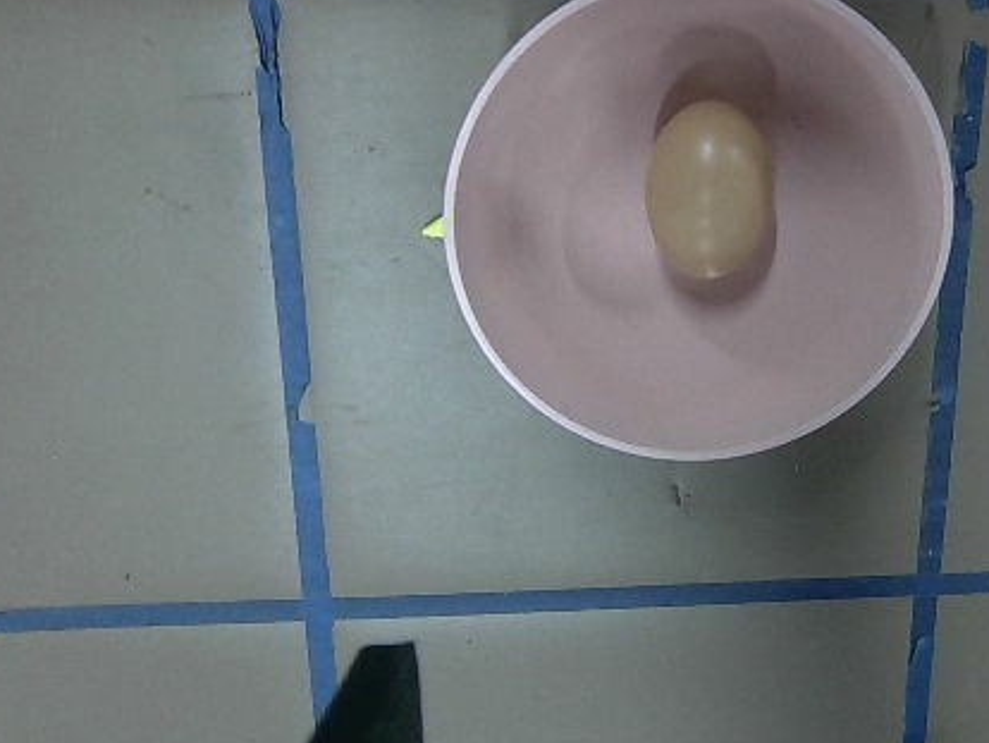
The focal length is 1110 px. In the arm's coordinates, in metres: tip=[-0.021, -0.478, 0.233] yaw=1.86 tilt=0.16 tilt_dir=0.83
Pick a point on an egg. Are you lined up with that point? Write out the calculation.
Egg: pixel (713, 161)
Spot straight below the gripper: (644, 266)
Gap right in the picture ≈ 0.022 m
Gap up in the picture ≈ 0.042 m
Picture right, in the arm's axes = (cos(yaw), sin(yaw)) = (cos(1.86), sin(1.86)) = (-0.285, 0.958)
Picture up, in the arm's axes = (-sin(yaw), cos(yaw)) = (-0.958, -0.285)
Move = gap right · picture right + gap up · picture up = 0.022 · (-0.285, 0.958) + 0.042 · (-0.958, -0.285) = (-0.047, 0.009) m
Goal = tip + move = (-0.021, -0.478) + (-0.047, 0.009) = (-0.068, -0.469) m
Length of the move = √((-0.047)² + 0.009²) = 0.048 m
Lined up (within 0.02 m)? 0.048 ≥ 0.02, so no
